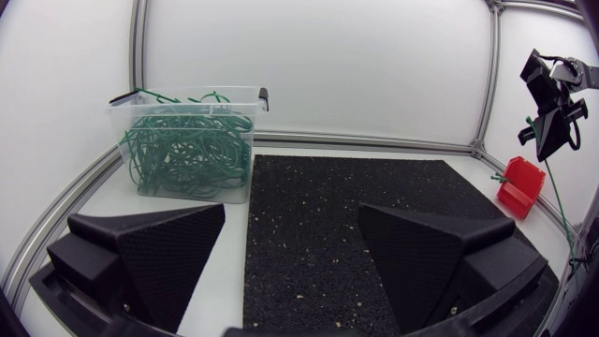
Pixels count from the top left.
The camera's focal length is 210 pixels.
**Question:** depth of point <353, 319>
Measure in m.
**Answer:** about 0.164 meters

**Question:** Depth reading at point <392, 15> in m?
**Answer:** about 0.504 meters

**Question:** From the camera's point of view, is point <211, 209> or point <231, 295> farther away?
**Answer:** point <231, 295>

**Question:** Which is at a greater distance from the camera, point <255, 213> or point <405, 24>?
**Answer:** point <405, 24>

